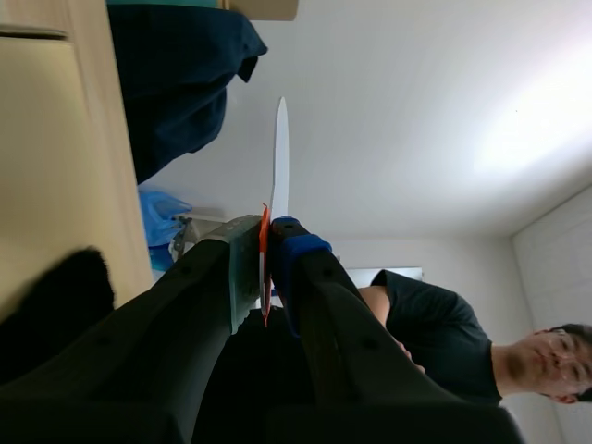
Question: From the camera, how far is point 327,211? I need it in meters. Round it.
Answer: 2.1 meters from the camera.

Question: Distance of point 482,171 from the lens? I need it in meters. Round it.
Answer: Maybe 1.7 meters.

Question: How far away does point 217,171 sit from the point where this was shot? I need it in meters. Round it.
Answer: Its depth is about 1.7 meters.

